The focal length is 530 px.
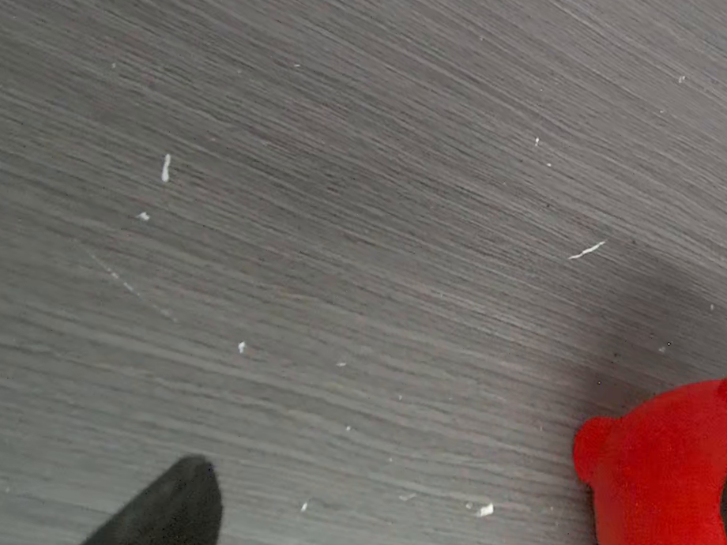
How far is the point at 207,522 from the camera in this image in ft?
0.328

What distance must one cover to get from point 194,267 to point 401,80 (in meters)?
0.113

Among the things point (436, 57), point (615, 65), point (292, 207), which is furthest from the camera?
point (615, 65)

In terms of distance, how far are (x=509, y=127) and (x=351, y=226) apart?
0.092 meters

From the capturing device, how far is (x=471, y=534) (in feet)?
0.729

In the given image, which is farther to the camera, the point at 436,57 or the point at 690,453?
the point at 436,57

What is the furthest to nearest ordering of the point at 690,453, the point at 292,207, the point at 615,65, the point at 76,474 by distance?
the point at 615,65
the point at 292,207
the point at 76,474
the point at 690,453

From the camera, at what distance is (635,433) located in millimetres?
189

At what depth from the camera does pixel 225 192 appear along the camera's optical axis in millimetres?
212

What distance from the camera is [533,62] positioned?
0.254 m

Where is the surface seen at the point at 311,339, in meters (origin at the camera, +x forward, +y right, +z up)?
(0.215, -0.018, -0.022)

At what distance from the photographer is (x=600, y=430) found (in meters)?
0.224

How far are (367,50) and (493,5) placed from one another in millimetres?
76

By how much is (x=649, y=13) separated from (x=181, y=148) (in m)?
0.268

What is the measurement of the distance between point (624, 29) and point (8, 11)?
28.6 cm

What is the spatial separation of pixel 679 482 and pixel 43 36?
10.29 inches

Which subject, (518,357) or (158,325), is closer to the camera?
(158,325)

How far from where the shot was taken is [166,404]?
7.95 inches

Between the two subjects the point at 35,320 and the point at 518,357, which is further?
the point at 518,357

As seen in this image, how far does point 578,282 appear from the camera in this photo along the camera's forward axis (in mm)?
246

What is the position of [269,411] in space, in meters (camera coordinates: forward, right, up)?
(0.209, -0.031, -0.045)

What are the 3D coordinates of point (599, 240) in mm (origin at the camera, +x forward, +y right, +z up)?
(251, 119, 15)

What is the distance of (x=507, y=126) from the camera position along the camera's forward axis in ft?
0.805
